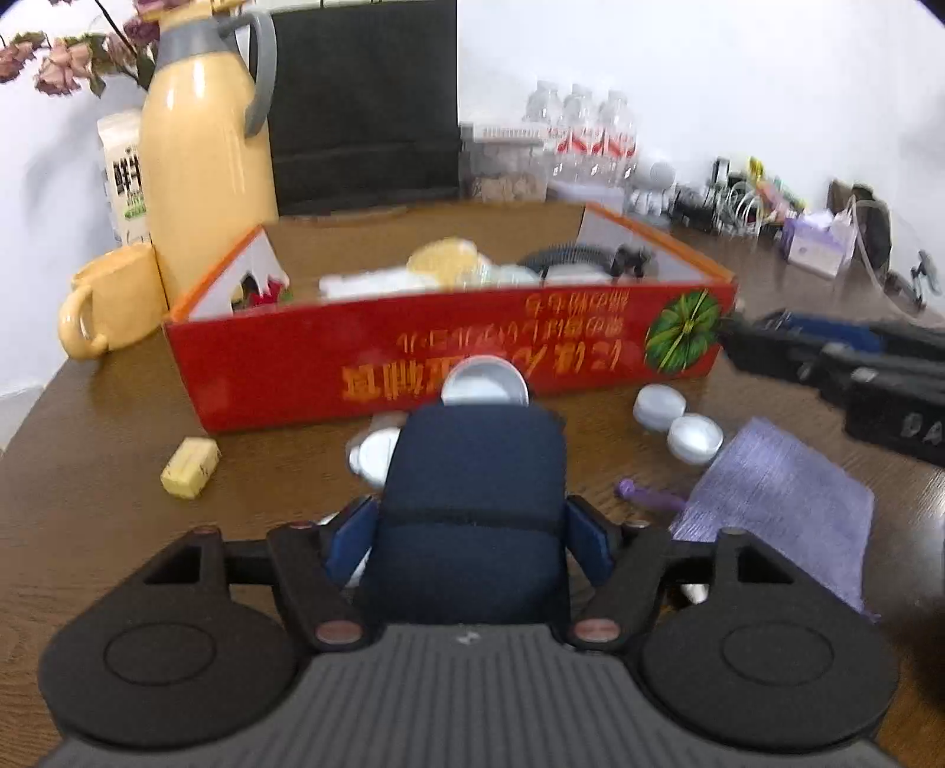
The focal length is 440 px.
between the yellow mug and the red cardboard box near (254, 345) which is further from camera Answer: yellow mug
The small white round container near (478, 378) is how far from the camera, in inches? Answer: 8.4
